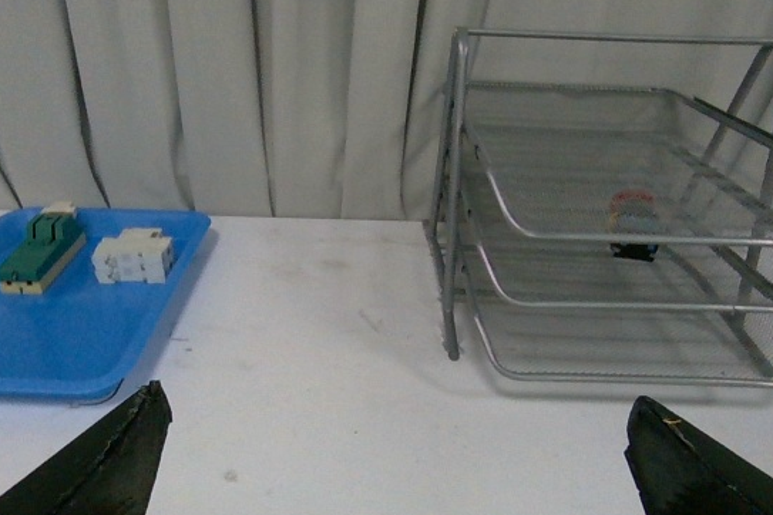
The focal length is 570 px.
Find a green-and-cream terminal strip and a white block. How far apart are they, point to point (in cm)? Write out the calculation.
Green-and-cream terminal strip: pixel (40, 249), depth ≈ 62.6 cm
White block: pixel (134, 259), depth ≈ 60.5 cm
Difference in the image plane ≈ 11.3 cm
Depth difference = 62.6 − 60.5 = 2.1 cm
Distance = √(difference in the image plane² + depth difference²) = √(11.3² + 2.1²) = 11.5 cm
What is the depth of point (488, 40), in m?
0.62
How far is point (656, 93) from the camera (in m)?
0.65
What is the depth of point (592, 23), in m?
0.61
